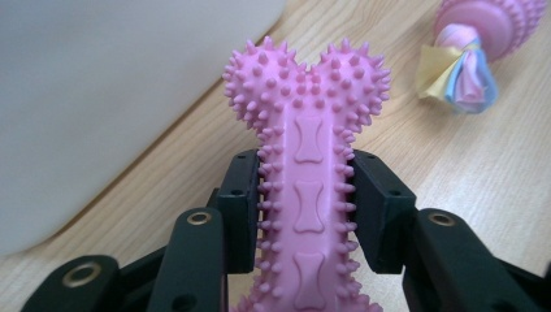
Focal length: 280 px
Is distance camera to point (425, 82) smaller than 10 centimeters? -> Nope.
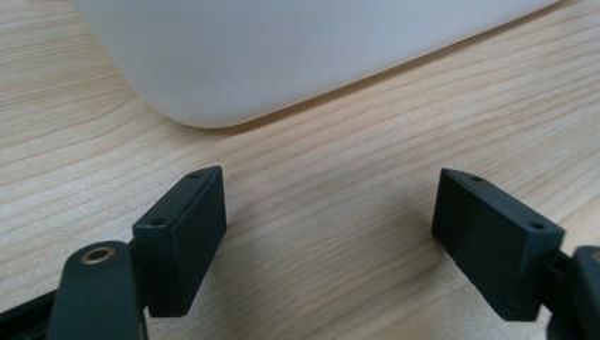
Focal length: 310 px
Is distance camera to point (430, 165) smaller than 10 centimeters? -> Nope.
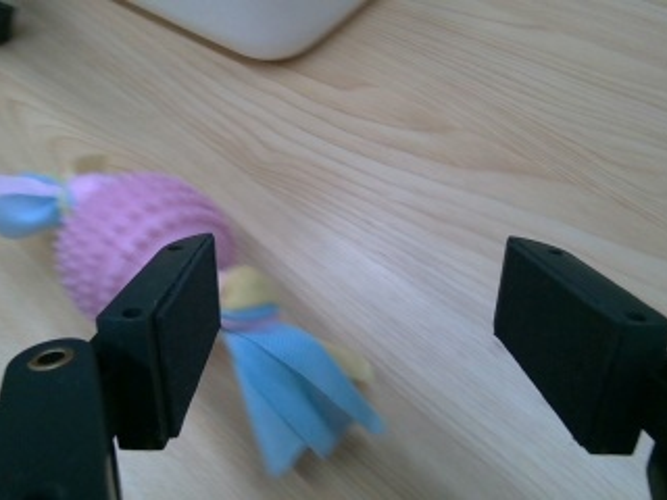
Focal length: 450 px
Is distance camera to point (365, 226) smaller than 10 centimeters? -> Nope.
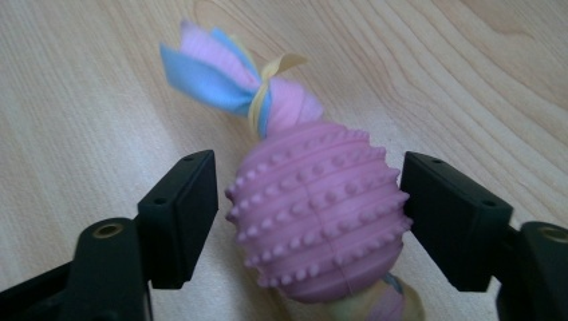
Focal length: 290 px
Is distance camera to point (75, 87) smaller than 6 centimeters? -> Nope.
